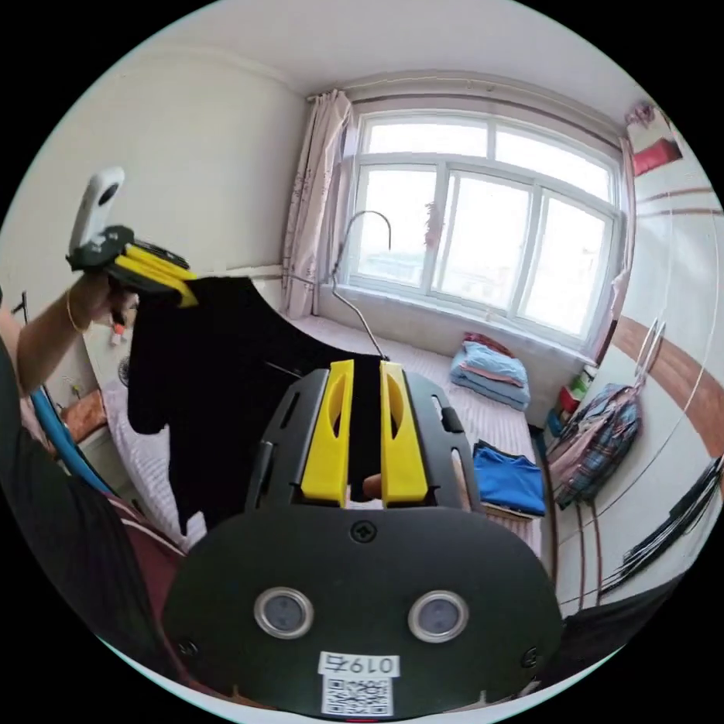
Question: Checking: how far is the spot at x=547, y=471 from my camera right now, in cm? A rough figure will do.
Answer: 141 centimetres

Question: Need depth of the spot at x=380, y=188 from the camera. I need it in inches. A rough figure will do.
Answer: 81 inches

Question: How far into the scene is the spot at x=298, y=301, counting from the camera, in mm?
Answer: 2399 millimetres

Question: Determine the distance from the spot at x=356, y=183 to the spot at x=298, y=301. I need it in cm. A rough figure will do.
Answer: 159 centimetres

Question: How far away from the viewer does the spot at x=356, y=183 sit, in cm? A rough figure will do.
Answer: 204 centimetres

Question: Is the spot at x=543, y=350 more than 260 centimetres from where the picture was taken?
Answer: no

